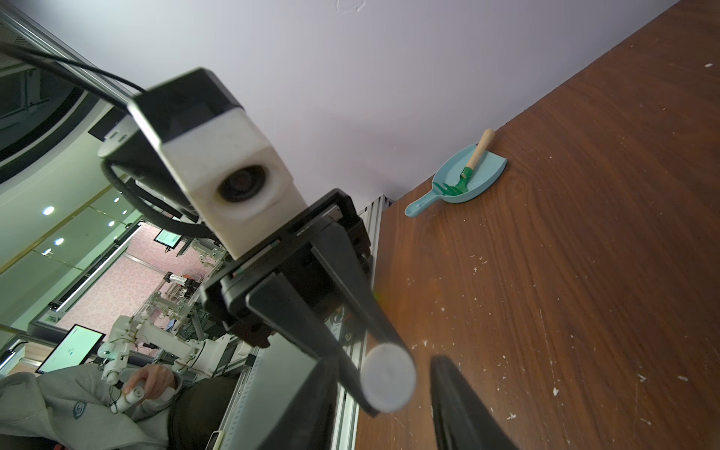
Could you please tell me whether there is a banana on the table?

No, there isn't.

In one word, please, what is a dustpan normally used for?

Cleaning

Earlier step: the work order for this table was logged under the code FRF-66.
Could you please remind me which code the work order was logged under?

The work order was logged under the code FRF-66.

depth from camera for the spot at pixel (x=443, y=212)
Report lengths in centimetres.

51.4

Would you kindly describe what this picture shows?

A robot arm's gripper holds a white, round-ended object over a brown wood-grain table, with a light blue dustpan and a wooden-handled green tool near the wall and a seated person in the background.

